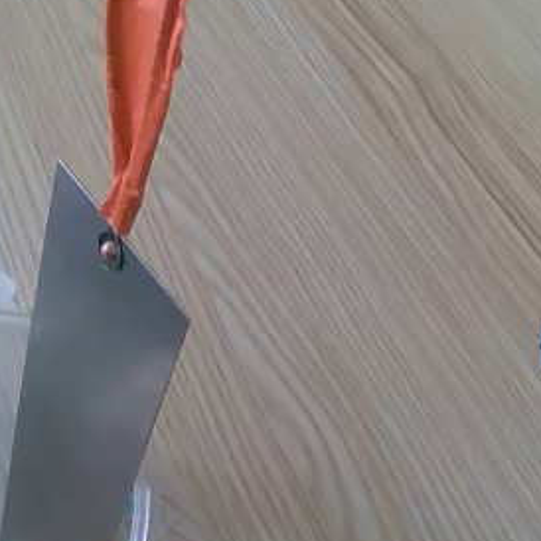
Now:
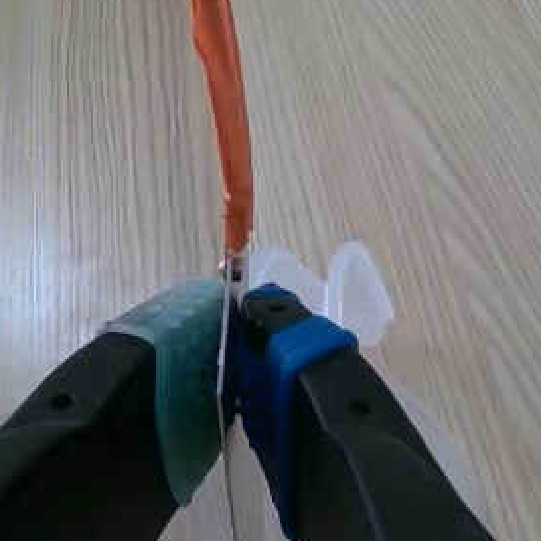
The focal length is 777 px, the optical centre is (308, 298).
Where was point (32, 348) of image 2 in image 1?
out of view
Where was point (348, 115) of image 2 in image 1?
[57, 83]
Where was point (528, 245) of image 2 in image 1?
[241, 196]
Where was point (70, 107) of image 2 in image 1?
out of view
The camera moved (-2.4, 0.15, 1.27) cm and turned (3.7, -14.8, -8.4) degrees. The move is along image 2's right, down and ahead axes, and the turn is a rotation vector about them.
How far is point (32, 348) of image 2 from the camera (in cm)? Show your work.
Same point in image 1: out of view, so can't triangulate
Depth ~ 32.4 cm
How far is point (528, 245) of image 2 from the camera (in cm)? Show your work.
Same point in image 1: (241, 196)
Lens distortion: small
Without the rotation = (241, 196) rotated by (-3.7, 14.8, 8.4) degrees = (455, 252)
Disparity in x = 455 - 528 = -73 px
Pixels from centre = 455 - 308 = 147 px
Depth = (focal length * move right - pixels from centre * move ahead) / disparity = (777 * (-2.4) - 147 * 1.27) / (-73) = (-1864.8 - 186.69) / (-73) = -2051.49 / (-73) = 28.1 cm
